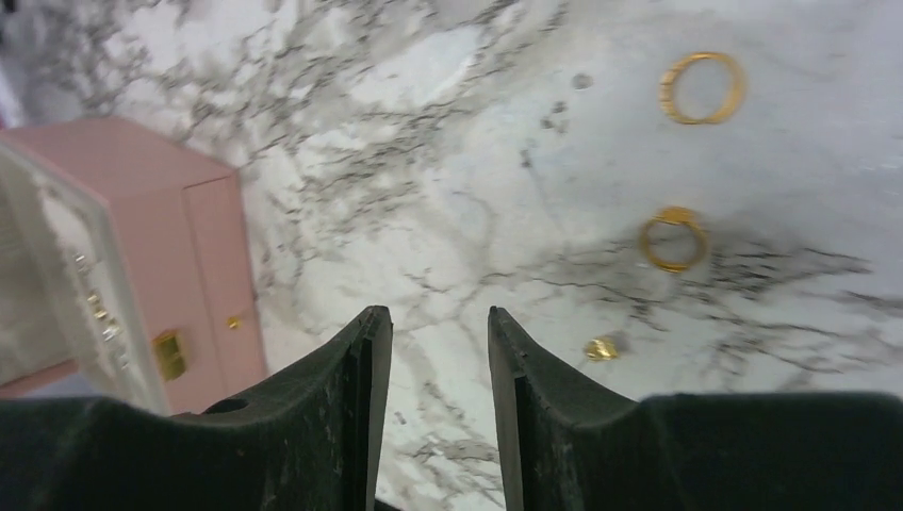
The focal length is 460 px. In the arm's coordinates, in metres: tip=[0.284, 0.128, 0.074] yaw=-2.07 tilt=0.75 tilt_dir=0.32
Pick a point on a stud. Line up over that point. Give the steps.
Stud: at (602, 348)
Where the gripper would land: (525, 254)
Offset right in the image ≈ 0.037 m
Offset up in the image ≈ -0.034 m
Image right, in the arm's axes = (cos(yaw), sin(yaw)) = (cos(-2.07), sin(-2.07)) = (-0.479, -0.878)
Image up, in the arm's axes = (-sin(yaw), cos(yaw)) = (0.878, -0.479)
Move = offset right × image right + offset up × image up = 0.037 × (-0.479, -0.878) + (-0.034) × (0.878, -0.479) = (-0.048, -0.016) m
New position = tip + move = (0.284, 0.128) + (-0.048, -0.016) = (0.236, 0.112) m
Distance to move = √((-0.048)² + (-0.016)²) = 0.051 m
Already lined up (within 0.02 m)? 0.051 ≥ 0.02, so no
